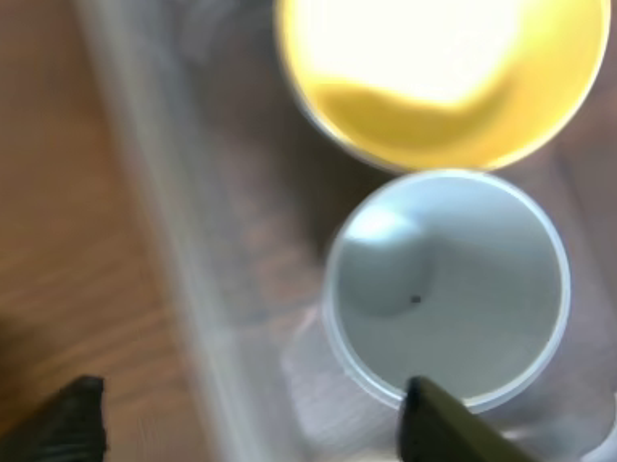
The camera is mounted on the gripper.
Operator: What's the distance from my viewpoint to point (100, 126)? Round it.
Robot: ~26cm
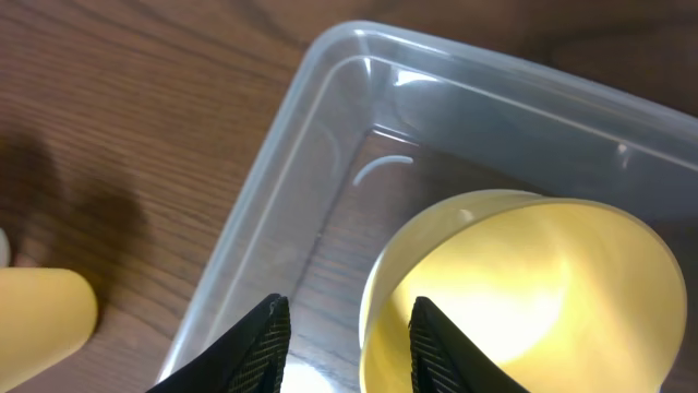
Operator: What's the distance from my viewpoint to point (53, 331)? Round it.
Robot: ~20cm
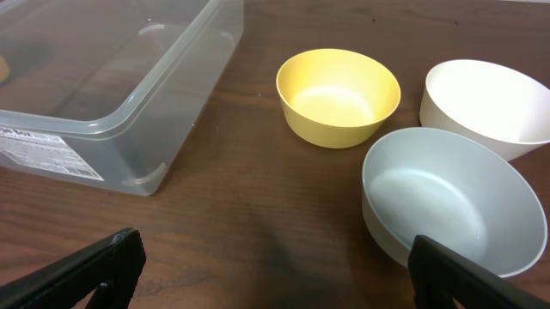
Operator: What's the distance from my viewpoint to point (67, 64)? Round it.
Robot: ~31cm
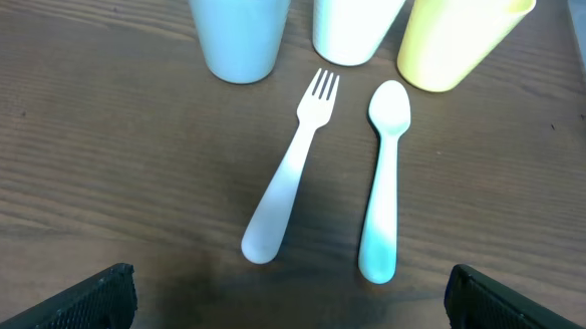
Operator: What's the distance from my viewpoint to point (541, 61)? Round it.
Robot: ~33cm
